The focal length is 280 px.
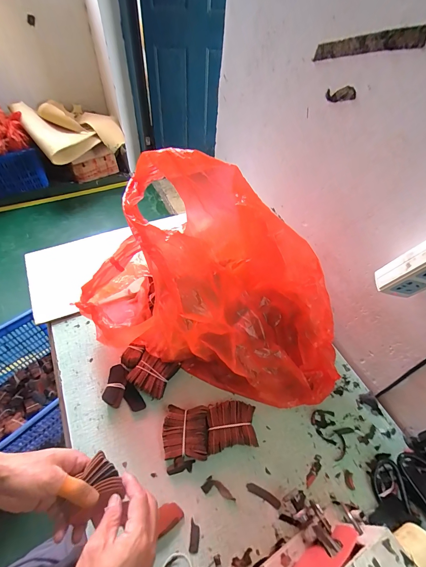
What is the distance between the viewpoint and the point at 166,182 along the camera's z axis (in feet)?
6.830

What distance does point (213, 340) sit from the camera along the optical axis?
17.81 inches

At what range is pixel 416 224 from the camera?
397 mm

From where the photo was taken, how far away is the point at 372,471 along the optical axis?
1.537ft

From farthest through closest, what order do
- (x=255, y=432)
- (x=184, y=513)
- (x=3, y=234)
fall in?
(x=3, y=234) → (x=255, y=432) → (x=184, y=513)

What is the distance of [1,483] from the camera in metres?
0.323

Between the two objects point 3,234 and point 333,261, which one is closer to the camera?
point 333,261

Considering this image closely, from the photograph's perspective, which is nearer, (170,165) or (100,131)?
(170,165)

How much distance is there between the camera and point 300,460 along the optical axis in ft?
1.567

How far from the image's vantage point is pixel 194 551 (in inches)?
15.49

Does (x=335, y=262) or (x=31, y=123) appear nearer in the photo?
(x=335, y=262)

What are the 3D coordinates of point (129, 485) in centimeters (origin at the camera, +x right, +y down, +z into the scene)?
(-10.5, 25.4, 35.2)

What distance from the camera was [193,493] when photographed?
0.436 meters

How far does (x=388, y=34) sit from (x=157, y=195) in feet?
5.969

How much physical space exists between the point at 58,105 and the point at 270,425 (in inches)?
80.29

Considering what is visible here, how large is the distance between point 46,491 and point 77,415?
0.163 meters

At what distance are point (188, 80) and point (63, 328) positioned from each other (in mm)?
1612

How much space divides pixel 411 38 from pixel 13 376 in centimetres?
152.0

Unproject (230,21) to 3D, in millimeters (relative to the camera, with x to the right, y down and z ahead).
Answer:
(36, -534, 570)

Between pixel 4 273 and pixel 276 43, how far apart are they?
1623 mm

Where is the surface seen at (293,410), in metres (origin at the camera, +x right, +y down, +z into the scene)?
(0.151, 0.239, 0.526)

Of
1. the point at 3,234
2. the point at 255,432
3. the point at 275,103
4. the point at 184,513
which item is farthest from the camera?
the point at 3,234

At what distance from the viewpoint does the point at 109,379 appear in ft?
1.696
